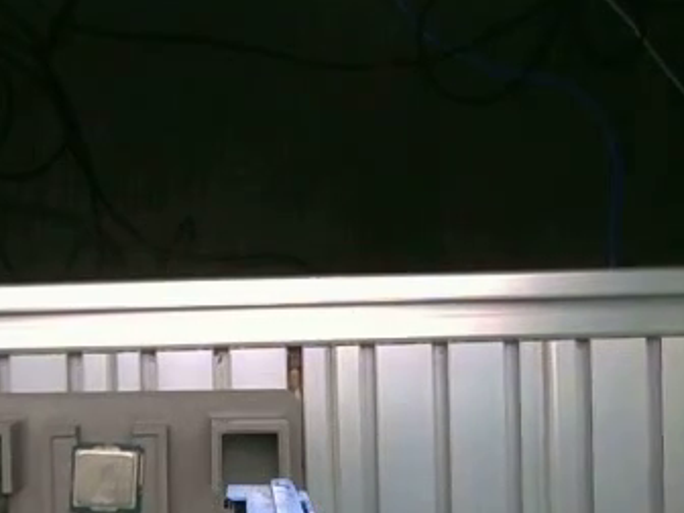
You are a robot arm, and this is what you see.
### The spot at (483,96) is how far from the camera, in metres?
1.353m

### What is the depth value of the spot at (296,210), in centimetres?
128.9cm

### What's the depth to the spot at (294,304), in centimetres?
44.0cm

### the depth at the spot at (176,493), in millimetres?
408mm

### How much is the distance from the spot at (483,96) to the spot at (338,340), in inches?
38.8in

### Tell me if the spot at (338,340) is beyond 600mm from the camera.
Nope

